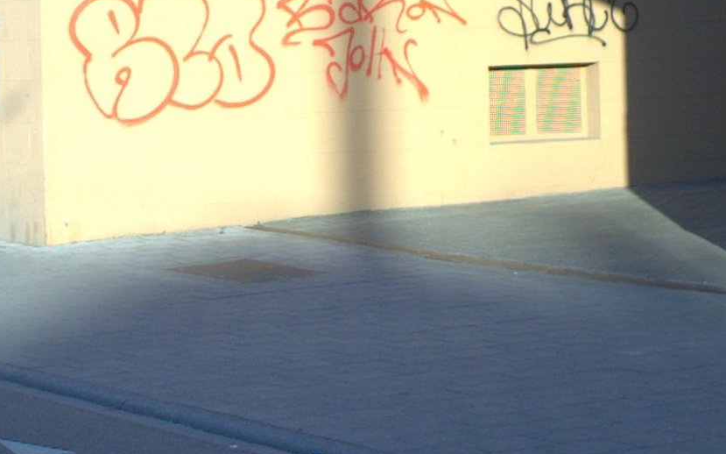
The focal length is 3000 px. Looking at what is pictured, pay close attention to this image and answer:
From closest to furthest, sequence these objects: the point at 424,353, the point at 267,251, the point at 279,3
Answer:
the point at 424,353, the point at 267,251, the point at 279,3

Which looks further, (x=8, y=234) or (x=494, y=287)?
(x=8, y=234)

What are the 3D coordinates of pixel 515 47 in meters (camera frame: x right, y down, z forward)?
(1.19, -1.39, 23.54)

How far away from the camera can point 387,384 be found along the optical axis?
13.6 meters

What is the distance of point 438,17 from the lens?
23.2 meters

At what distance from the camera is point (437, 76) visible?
76.2 ft

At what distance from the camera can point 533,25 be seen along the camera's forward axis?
77.6ft

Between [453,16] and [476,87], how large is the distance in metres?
0.59

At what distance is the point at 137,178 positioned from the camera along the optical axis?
2212 cm

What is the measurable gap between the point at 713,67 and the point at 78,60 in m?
5.50

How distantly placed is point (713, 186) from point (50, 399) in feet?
35.1

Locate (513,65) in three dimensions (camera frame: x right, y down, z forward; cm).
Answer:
(118, -126, 2365)

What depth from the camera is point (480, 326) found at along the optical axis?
15.8 m

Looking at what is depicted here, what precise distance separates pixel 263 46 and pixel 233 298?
16.2ft

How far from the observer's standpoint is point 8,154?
23.1 metres

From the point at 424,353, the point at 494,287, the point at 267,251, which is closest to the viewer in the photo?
the point at 424,353

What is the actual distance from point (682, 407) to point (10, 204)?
37.4 ft

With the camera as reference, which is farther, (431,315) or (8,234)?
(8,234)

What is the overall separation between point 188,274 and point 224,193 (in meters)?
2.96

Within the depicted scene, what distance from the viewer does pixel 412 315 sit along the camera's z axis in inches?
652

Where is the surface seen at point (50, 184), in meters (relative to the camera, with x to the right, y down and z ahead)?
(-2.33, -0.31, 22.29)

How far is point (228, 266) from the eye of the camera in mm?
20006
